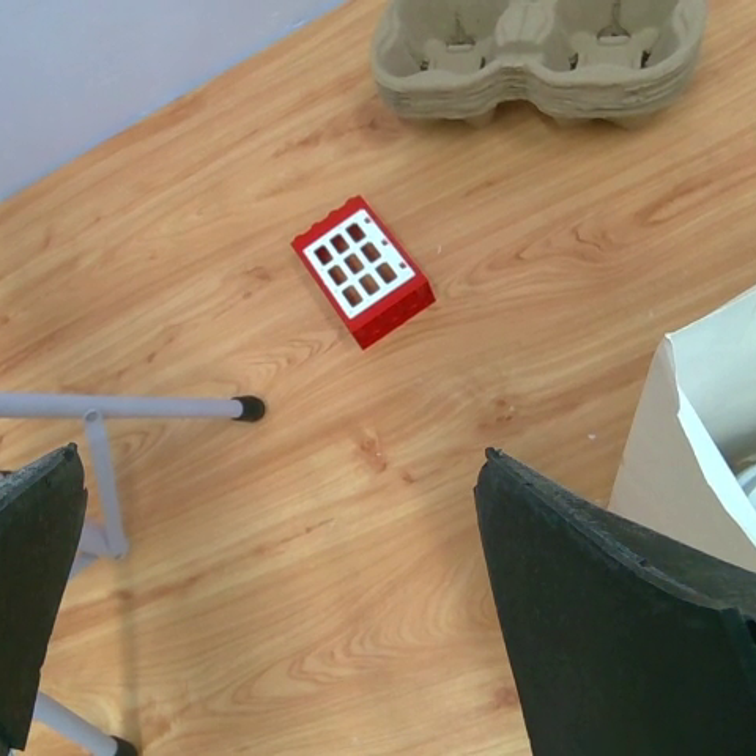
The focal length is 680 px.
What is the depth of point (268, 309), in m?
0.544
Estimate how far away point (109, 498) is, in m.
0.429
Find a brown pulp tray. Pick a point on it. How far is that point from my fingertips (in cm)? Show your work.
Where the fingertips would meet: pixel (279, 464), depth ≈ 14.9 cm
Brown pulp tray: pixel (624, 48), depth ≈ 46.6 cm
Ahead = object depth − fingertip depth = 46.6 − 14.9 = 31.7 cm
Right of the fingertips ≈ 23.5 cm
Down from the fingertips ≈ -25.0 cm
Straight-line distance = √(ahead² + right² + down²) = √(31.7² + 23.5² + (-25.0)²) = 46.7 cm
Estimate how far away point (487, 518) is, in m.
0.140
